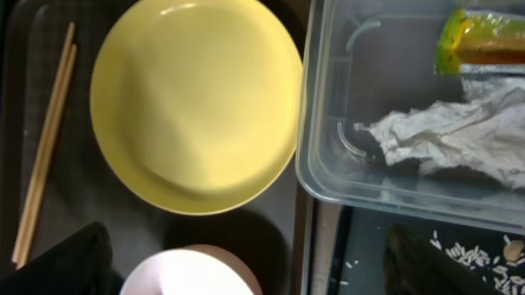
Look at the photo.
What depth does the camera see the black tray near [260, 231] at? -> 31.6 cm
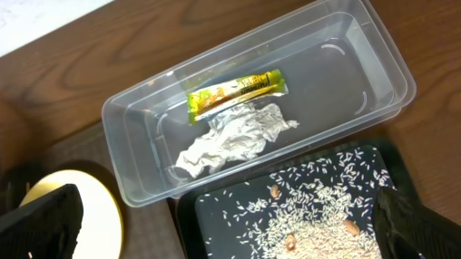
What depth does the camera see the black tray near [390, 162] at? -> 34.9 cm
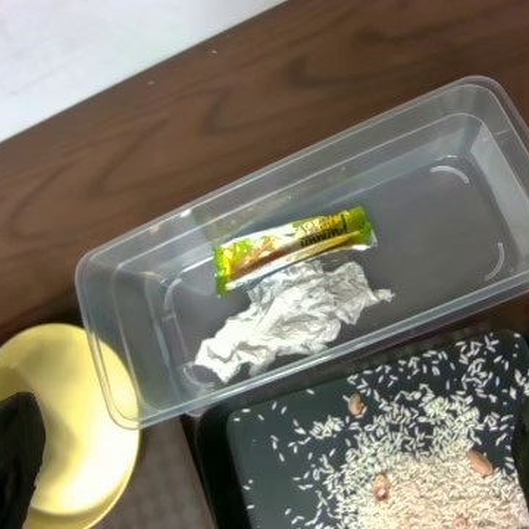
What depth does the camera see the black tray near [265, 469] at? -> 39.0 cm
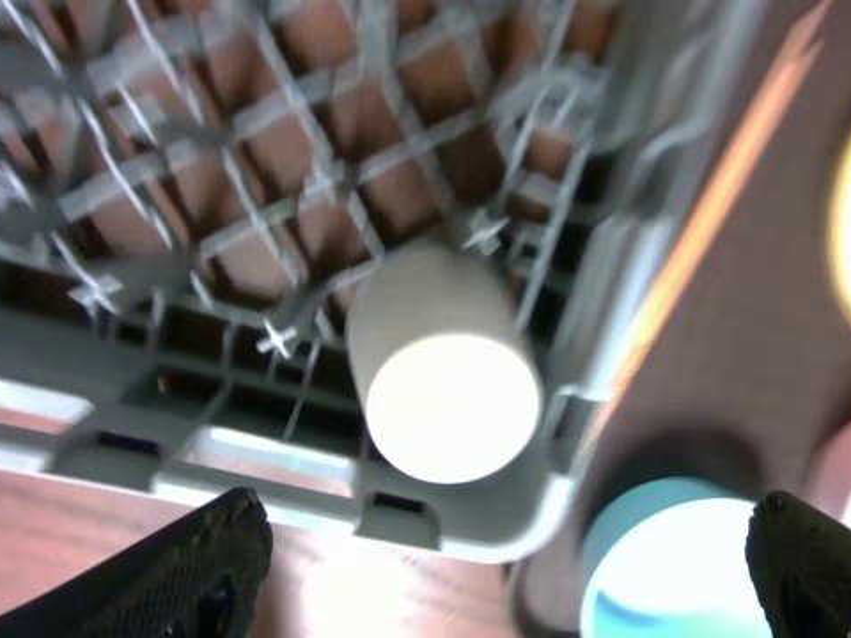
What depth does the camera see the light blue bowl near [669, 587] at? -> 34.1 cm
